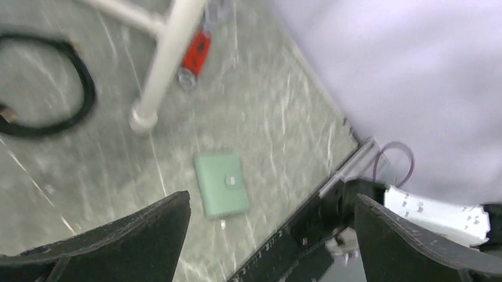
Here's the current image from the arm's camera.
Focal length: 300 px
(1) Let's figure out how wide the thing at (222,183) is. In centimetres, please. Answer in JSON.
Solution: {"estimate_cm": 8.3}
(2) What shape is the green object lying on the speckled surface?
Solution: It is a flat rectangle with slightly rounded corners.
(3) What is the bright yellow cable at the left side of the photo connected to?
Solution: The cable-like loop at the left is black, not yellow, and what it connects to can't be seen.
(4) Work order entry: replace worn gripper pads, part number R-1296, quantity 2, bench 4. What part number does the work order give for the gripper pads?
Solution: R-1296
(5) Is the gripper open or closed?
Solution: It's open.
